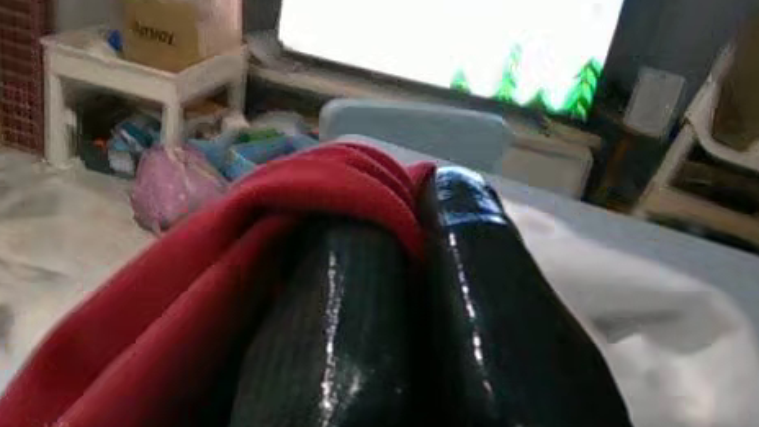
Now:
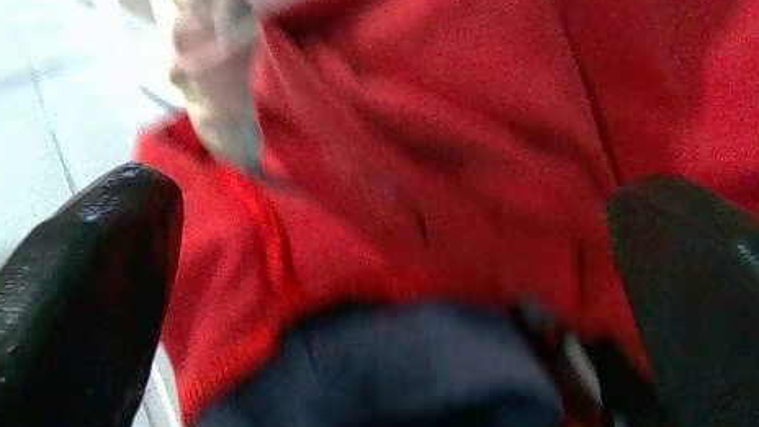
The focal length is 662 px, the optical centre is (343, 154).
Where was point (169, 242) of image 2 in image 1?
on the gripper
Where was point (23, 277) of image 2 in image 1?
on the gripper
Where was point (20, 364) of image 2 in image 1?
on the gripper
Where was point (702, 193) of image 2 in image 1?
on the gripper
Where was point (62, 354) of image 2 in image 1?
on the gripper
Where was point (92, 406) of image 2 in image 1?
on the gripper
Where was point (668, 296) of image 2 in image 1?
on the gripper
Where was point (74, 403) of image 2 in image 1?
on the gripper
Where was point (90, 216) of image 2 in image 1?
on the gripper
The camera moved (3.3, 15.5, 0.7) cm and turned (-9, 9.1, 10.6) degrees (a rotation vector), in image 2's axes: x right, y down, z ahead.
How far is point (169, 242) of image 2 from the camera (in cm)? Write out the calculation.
Match in image 1: it moves with the camera, so can't triangulate
Depth ≈ 9.5 cm
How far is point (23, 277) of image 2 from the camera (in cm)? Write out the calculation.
Match in image 1: it moves with the camera, so can't triangulate
Depth ≈ 6.7 cm
